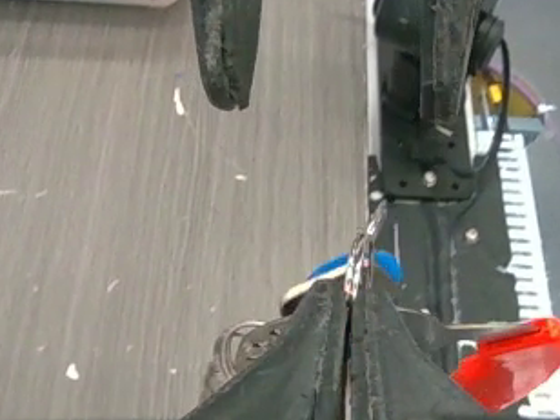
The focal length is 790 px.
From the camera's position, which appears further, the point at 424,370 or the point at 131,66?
the point at 131,66

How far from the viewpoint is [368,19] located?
0.70m

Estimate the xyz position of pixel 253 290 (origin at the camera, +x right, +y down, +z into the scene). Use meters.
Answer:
(-0.017, 0.055, 0.547)

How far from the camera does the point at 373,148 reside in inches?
24.45

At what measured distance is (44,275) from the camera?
551mm

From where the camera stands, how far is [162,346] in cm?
52.4

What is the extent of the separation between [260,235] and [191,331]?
3.45 inches

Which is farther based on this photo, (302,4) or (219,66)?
(302,4)

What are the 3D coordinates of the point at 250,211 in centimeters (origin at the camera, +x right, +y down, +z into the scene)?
(-2.0, 0.1, 58.3)

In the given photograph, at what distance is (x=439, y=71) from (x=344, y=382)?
0.05 m

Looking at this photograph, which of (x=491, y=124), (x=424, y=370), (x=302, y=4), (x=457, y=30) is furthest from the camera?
(x=302, y=4)

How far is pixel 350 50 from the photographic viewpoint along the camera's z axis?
0.68 m

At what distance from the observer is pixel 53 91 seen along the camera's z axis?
25.29 inches

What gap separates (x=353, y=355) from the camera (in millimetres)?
106

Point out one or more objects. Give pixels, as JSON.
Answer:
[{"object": "keyring", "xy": [370, 244]}]

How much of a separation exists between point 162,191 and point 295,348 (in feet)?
1.62

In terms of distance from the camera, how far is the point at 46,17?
0.69 meters

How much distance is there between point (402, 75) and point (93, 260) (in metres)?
0.27
